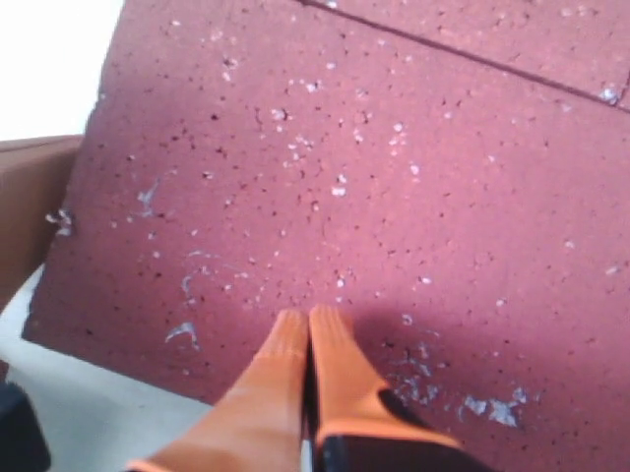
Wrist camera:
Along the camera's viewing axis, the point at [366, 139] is 5.4 inches out.
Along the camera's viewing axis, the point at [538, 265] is 5.5 inches out.
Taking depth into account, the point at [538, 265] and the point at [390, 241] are 1.7 inches apart.
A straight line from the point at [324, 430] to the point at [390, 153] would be 3.4 inches long.
